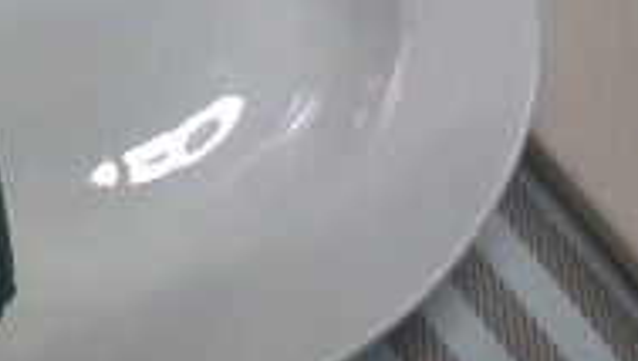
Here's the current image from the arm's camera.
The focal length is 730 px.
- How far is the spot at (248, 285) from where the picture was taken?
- 0.136 m
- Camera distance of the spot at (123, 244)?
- 0.154 m
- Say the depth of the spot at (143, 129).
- 0.170 m
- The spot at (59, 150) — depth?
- 0.164 m
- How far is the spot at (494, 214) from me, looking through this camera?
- 0.185 m
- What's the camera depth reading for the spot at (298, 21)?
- 0.189 m
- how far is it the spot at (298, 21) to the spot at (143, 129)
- 0.049 m
